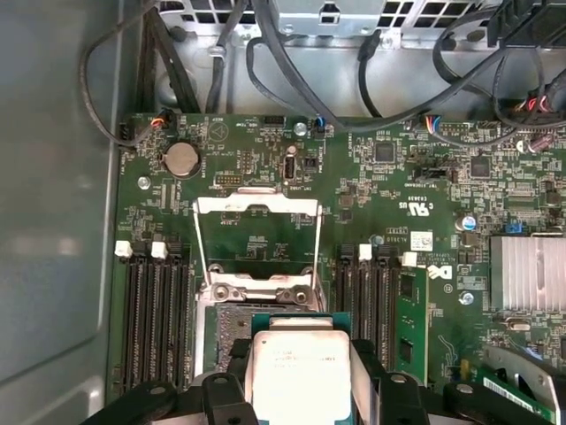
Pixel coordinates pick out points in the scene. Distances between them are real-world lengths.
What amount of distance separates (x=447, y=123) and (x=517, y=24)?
0.07 m

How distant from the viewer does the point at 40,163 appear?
5.93 inches

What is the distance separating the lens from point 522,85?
22.1cm

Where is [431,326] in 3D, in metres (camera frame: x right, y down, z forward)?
(0.088, 0.064, 0.205)

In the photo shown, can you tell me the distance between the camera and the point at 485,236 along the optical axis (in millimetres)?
208

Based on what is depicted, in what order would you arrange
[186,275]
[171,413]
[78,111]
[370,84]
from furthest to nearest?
[370,84] → [186,275] → [78,111] → [171,413]

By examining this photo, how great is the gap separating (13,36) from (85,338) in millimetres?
146

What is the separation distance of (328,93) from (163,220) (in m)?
0.13

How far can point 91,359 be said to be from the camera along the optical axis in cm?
19.4

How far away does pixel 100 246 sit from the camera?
0.20 metres

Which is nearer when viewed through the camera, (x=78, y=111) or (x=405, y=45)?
(x=78, y=111)

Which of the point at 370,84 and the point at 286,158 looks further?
the point at 370,84

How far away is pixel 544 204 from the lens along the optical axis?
0.21m

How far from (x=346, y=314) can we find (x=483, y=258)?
0.339 feet

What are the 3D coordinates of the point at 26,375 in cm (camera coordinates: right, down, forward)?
(-10.7, 6.7, 14.6)

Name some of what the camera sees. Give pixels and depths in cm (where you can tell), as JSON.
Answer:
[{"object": "green board", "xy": [389, 204], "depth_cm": 21.1}, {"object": "cpu cover", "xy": [257, 198]}]

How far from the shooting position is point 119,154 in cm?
21.6

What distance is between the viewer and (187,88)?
228mm
